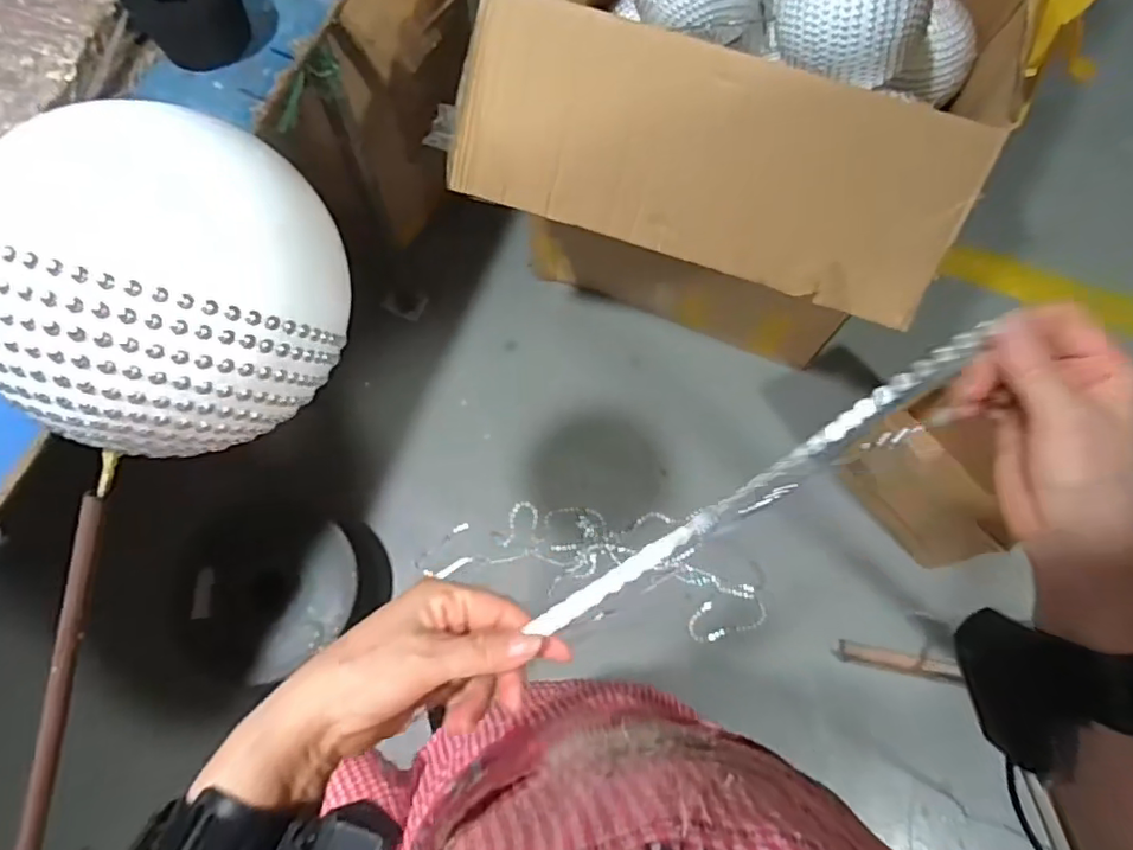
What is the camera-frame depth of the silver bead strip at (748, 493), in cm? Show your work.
Edge pixels: (540, 635), (991, 333)
Real span across the line of sight ≈ 26.2 cm
Span in the image = √((991 − 540)² + (635 − 333)²) = 543 px
Focal length ≈ 670 px
Depth = focal length × real span / span in the image = 670 × 26.2 / 543 = 32.3 cm
